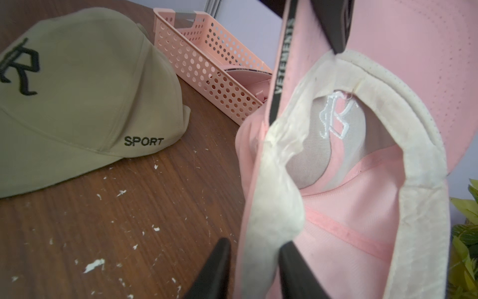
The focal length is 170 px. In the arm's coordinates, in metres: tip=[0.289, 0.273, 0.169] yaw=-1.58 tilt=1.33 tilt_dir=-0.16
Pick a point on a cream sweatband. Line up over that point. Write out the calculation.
Cream sweatband: at (419, 181)
Where the gripper would land: (248, 245)
Error right in the picture ≈ 0.128 m
Error up in the picture ≈ 0.051 m
Picture right, in the arm's axes = (cos(yaw), sin(yaw)) = (cos(-1.58), sin(-1.58)) = (-0.009, -1.000)
Picture up, in the arm's axes = (-sin(yaw), cos(yaw)) = (1.000, -0.009)
Move = error right * picture right + error up * picture up = 0.128 * (-0.009, -1.000) + 0.051 * (1.000, -0.009) = (0.050, -0.128) m
New position = tip + move = (0.289, 0.273) + (0.050, -0.128) = (0.339, 0.145) m
Length of the move = sqrt(0.050^2 + (-0.128)^2) = 0.137 m
Already lined up (within 0.02 m)? 0.137 >= 0.02, so no
